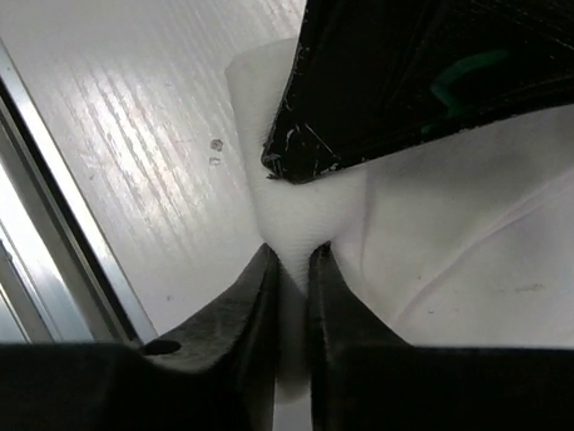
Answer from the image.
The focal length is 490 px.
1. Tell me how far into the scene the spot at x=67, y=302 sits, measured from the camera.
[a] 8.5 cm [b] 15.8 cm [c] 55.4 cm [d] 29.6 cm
b
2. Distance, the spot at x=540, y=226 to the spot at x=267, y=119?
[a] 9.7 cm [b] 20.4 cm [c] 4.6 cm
a
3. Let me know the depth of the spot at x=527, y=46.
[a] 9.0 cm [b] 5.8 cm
a
